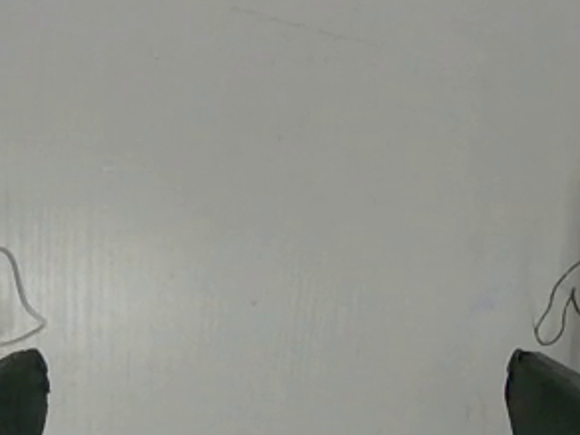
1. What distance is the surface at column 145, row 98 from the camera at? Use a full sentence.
Relative to the camera, the surface at column 145, row 98 sits at a depth of 34.8cm.
